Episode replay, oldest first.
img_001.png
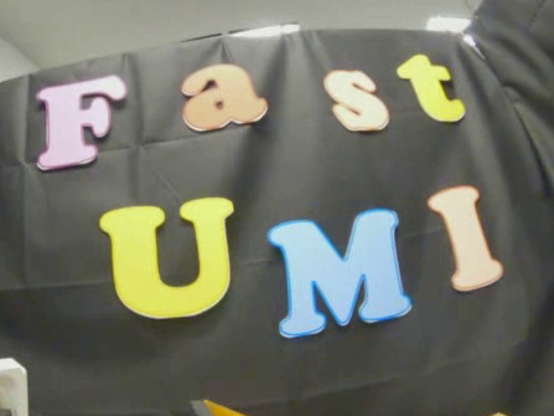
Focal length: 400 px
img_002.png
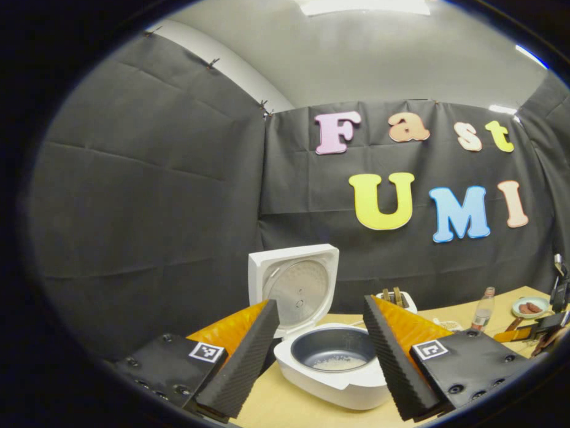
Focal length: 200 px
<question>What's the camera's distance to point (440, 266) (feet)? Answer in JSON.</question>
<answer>{"value_ft": 2.3}</answer>
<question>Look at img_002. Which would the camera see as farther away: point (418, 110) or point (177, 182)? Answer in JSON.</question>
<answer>{"value": "point (418, 110)"}</answer>
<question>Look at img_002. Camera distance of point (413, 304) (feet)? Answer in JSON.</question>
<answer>{"value_ft": 1.5}</answer>
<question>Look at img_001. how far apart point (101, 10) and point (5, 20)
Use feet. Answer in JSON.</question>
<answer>{"value_ft": 2.3}</answer>
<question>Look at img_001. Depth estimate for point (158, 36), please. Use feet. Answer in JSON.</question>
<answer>{"value_ft": 8.7}</answer>
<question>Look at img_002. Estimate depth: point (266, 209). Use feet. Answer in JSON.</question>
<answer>{"value_ft": 3.8}</answer>
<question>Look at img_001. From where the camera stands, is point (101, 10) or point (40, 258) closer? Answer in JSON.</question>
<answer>{"value": "point (40, 258)"}</answer>
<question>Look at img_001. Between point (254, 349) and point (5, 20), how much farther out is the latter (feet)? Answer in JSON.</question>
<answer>{"value_ft": 3.8}</answer>
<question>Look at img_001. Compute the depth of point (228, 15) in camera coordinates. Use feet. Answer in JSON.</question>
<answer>{"value_ft": 8.4}</answer>
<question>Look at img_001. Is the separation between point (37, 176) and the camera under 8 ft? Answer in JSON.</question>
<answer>{"value": true}</answer>
